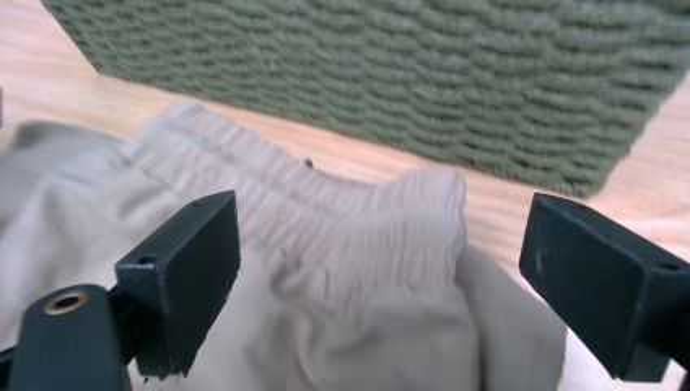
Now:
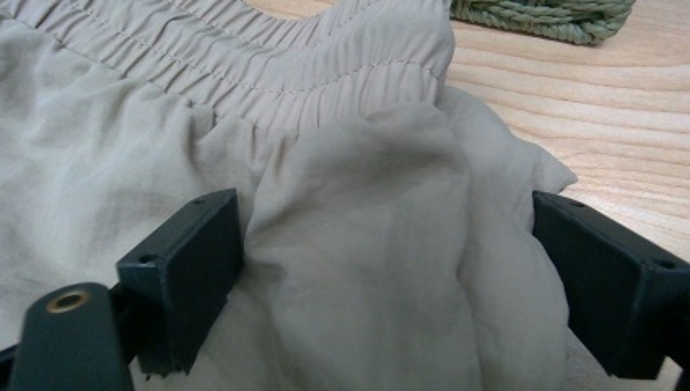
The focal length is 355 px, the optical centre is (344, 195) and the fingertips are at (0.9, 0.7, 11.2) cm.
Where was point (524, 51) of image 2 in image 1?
[527, 198]
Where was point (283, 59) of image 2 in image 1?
[347, 221]
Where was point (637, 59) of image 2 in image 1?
[618, 211]
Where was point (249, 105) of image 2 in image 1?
[323, 255]
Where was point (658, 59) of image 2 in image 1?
[635, 211]
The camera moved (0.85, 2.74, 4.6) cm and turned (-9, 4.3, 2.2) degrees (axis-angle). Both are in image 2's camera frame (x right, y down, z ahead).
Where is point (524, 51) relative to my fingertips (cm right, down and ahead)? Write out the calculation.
Match in image 1: (527, 198)
Lens distortion: small
With the camera's turn undone = (527, 198) rotated by (9, -4.3, -2.2) degrees = (495, 136)
Parallax in y = 136 - 51 = 85 px
Pixels from centre = 136 - 195 = -59 px
Depth = (focal length * move down - pixels from centre * move ahead) / parallax = (355 * 2.74 - (-59) * 4.6) / 85 = (972.7 - (-271.4)) / 85 = 1244.1 / 85 = 14.6 cm
Right of the camera = (x - centre x) * depth / focal length = (524 - 344) * 14.6 / 355 = 7.4 cm
Down from the camera = (y - centre y) * depth / focal length = (51 - 195) * 14.6 / 355 = -5.9 cm
From the fingertips = (right, down, depth) - fingertips = (7.4, -5.9, 14.6) - (0.9, 0.7, 11.2) = (6.5, -6.6, 3.4) cm
Between the fingers? no
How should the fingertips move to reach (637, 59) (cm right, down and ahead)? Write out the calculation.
Match in image 1: (618, 211)
Lens distortion: small
With the camera's turn undone = (618, 211) rotated by (9, -4.3, -2.2) degrees = (579, 146)
Parallax in y = 146 - 59 = 87 px
Pixels from centre = 146 - 195 = -49 px
Depth = (focal length * move down - pixels from centre * move ahead) / parallax = (355 * 2.74 - (-49) * 4.6) / 87 = (972.7 - (-225.4)) / 87 = 1198.1 / 87 = 13.8 cm
Right of the camera = (x - centre x) * depth / focal length = (637 - 344) * 13.8 / 355 = 11.4 cm
Down from the camera = (y - centre y) * depth / focal length = (59 - 195) * 13.8 / 355 = -5.3 cm
From the fingertips = (right, down, depth) - fingertips = (11.4, -5.3, 13.8) - (0.9, 0.7, 11.2) = (10.5, -6.0, 2.6) cm
Between the fingers? no
